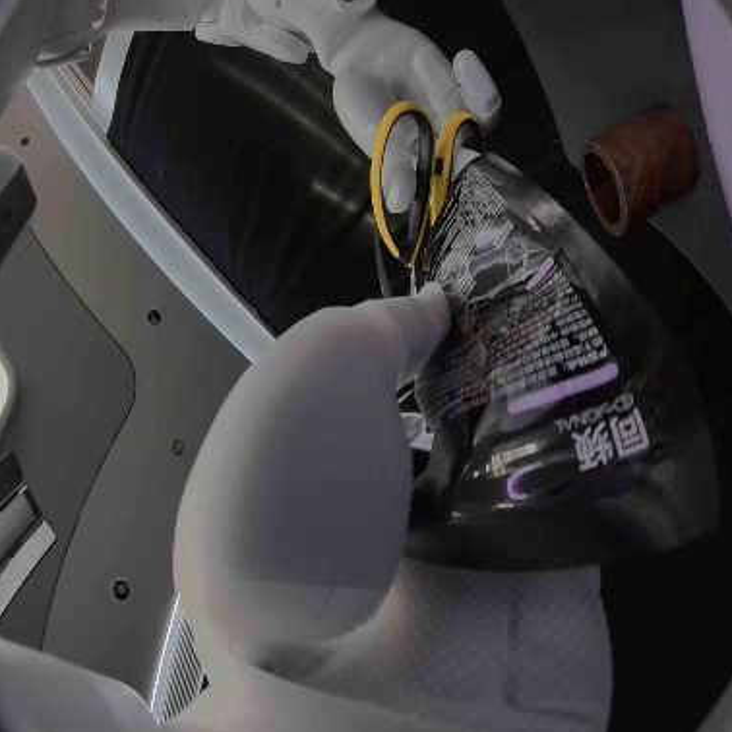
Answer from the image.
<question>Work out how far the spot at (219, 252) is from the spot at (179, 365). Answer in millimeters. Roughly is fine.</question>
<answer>I get 552 millimetres.</answer>
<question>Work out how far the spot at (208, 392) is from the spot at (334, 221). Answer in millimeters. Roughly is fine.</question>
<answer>I get 934 millimetres.</answer>
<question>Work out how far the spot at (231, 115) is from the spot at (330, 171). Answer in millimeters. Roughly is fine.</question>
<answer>I get 508 millimetres.</answer>
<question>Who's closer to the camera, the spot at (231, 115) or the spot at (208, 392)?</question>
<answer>The nearer one is the spot at (231, 115).</answer>
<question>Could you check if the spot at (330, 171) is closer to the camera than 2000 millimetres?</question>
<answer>yes</answer>
